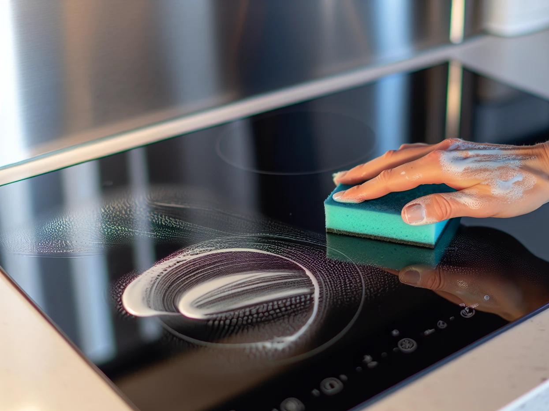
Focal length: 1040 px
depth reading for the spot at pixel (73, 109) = 89.6 cm
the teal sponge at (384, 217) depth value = 75.9 cm
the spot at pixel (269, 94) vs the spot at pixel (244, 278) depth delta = 30.3 cm
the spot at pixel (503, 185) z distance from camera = 77.6 cm
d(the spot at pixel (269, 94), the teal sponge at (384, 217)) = 31.1 cm
